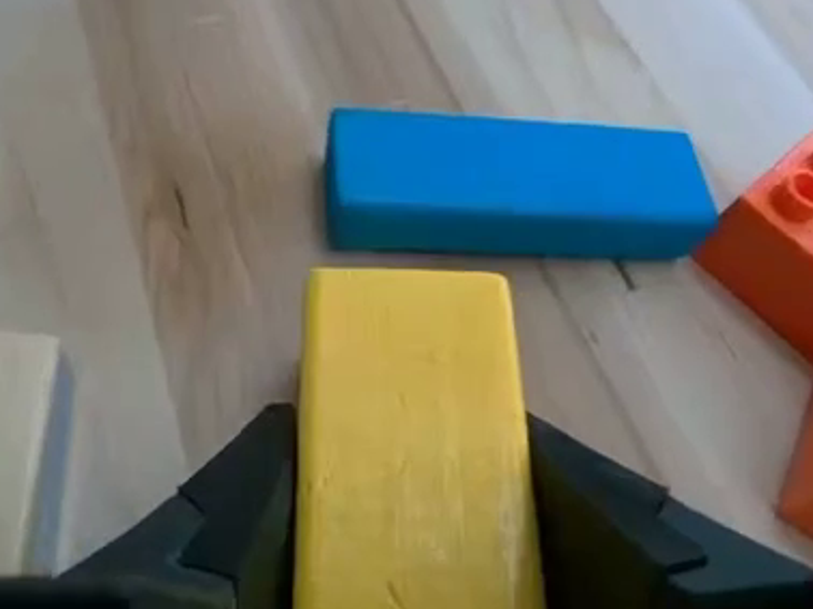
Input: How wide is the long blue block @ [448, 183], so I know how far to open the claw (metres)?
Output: 0.026 m.
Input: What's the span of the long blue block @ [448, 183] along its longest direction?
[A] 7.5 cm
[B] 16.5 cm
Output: [A]
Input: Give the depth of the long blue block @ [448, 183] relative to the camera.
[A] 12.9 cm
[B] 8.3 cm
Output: [A]
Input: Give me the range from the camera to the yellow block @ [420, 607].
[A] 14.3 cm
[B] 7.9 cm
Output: [B]
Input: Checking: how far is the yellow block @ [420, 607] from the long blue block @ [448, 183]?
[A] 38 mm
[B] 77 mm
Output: [B]
